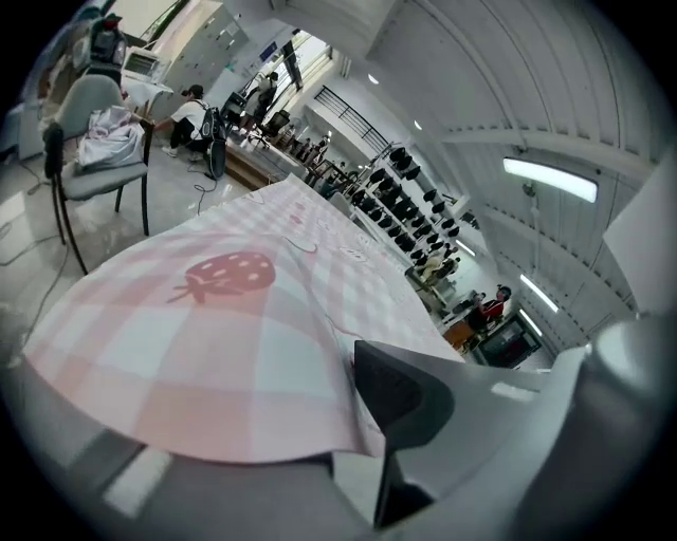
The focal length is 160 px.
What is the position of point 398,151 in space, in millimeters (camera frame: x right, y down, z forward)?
(781, -1544, 1788)

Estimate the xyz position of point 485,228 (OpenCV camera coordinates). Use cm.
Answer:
(357.8, -93.7, 306.7)

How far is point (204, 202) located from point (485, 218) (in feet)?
16.479

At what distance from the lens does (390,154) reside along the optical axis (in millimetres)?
1827

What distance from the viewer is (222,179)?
1604 millimetres

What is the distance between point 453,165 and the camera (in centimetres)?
232.0

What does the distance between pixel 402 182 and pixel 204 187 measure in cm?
253.8

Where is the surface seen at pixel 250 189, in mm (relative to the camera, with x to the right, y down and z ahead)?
(-1254, -1080, 1928)

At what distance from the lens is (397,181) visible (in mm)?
2048

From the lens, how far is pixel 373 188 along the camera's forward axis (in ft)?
6.943

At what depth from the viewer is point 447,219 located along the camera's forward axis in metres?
2.467

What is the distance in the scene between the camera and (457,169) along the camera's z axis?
2.346 metres

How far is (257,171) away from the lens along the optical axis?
77.73 inches

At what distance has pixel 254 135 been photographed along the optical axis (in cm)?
298.5
